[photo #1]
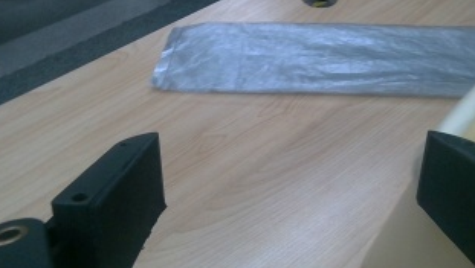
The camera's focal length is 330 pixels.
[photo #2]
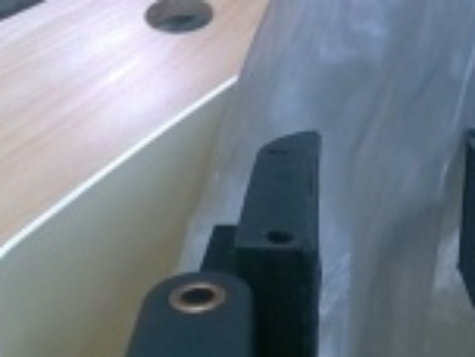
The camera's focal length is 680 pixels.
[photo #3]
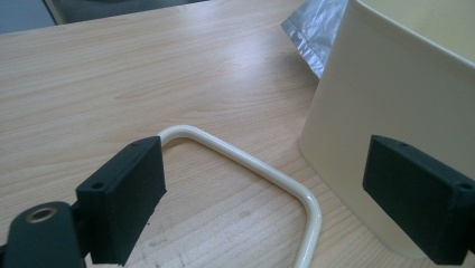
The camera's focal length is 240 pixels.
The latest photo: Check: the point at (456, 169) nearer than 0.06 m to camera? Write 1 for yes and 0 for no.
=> 0
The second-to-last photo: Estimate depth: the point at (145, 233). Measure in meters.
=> 0.208 m
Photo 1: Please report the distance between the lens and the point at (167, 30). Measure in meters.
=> 0.419 m
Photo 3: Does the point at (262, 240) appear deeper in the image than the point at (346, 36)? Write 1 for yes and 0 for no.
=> 1
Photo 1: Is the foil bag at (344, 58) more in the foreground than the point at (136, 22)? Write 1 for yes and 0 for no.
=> 1
